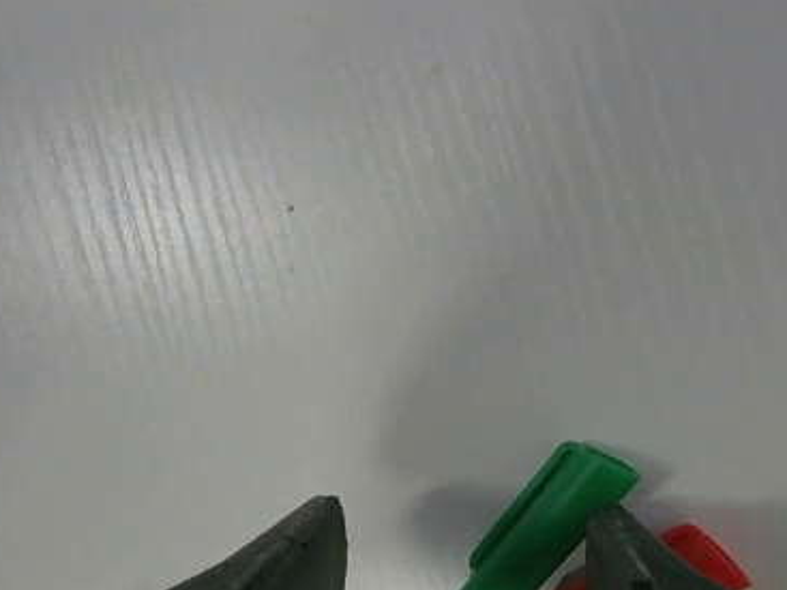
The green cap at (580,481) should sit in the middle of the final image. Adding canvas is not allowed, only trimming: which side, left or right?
left
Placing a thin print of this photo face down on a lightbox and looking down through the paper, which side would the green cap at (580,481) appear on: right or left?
left
